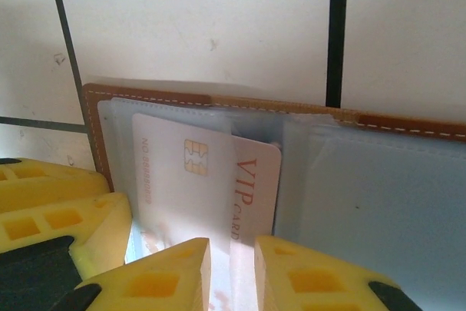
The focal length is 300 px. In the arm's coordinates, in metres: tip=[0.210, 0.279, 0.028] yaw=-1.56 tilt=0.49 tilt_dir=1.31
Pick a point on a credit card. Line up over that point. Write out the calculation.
Credit card: pixel (203, 183)
Going straight down, the gripper lands at: (239, 243)
Error right in the image ≈ -0.013 m
Error up in the image ≈ 0.019 m
Image right, in the arm's axes = (cos(yaw), sin(yaw)) = (cos(-1.56), sin(-1.56)) = (0.011, -1.000)
Image up, in the arm's axes = (-sin(yaw), cos(yaw)) = (1.000, 0.011)
Move = error right * image right + error up * image up = -0.013 * (0.011, -1.000) + 0.019 * (1.000, 0.011) = (0.019, 0.013) m
New position = tip + move = (0.210, 0.279) + (0.019, 0.013) = (0.229, 0.292) m
Distance to move = sqrt(0.019^2 + 0.013^2) = 0.023 m
Lined up to begin with (within 0.02 m)? 0.023 >= 0.02, so no
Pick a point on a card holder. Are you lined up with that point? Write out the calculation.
Card holder: pixel (410, 126)
Going straight down, the gripper lands at: (239, 243)
Error right in the image ≈ 0.042 m
Error up in the image ≈ 0.041 m
Image right, in the arm's axes = (cos(yaw), sin(yaw)) = (cos(-1.56), sin(-1.56)) = (0.011, -1.000)
Image up, in the arm's axes = (-sin(yaw), cos(yaw)) = (1.000, 0.011)
Move = error right * image right + error up * image up = 0.042 * (0.011, -1.000) + 0.041 * (1.000, 0.011) = (0.041, -0.042) m
New position = tip + move = (0.210, 0.279) + (0.041, -0.042) = (0.251, 0.237) m
Distance to move = sqrt(0.041^2 + (-0.042)^2) = 0.059 m
Lined up (within 0.02 m)? 0.059 >= 0.02, so no
